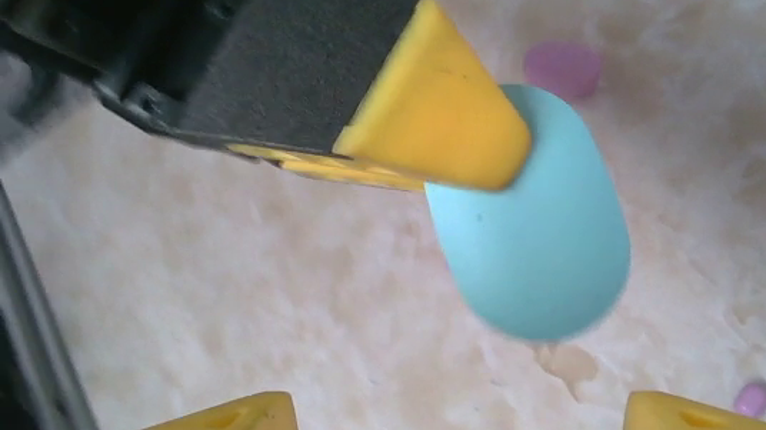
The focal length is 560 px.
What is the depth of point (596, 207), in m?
0.12
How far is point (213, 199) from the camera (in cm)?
47.6
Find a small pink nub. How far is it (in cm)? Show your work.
Pixel: (563, 69)
Opposite edges: (528, 52), (597, 82)
Span in the image = sqrt((597 - 528)**2 + (82 - 52)**2) = 75 px
Real span ~ 6.0 cm
Distance from the camera = focal length * real span / span in the image = 560 * 6.0 / 75 = 44.8 cm
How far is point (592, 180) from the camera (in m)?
0.12
